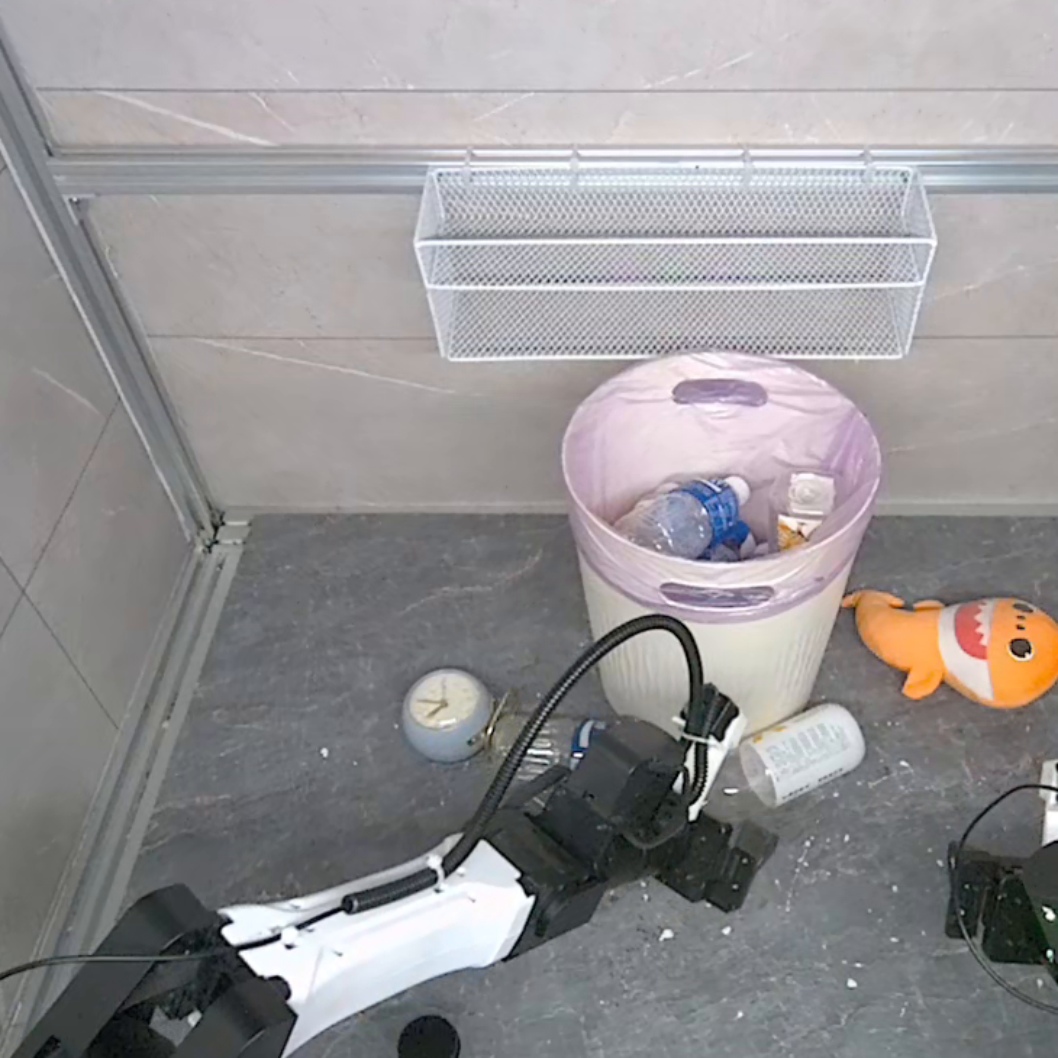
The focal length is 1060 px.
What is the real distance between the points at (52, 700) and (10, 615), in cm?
10.2
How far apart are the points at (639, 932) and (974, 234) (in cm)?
71.0
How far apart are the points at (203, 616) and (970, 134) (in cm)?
92.1
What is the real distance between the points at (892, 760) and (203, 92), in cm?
85.6
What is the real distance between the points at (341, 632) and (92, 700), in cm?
24.8
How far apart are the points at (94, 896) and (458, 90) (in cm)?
78.0
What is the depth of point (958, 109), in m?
0.902
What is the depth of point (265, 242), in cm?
99.8
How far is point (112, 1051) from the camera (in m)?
0.469
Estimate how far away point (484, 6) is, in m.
0.837
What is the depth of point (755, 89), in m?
0.887
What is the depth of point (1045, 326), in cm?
107.5
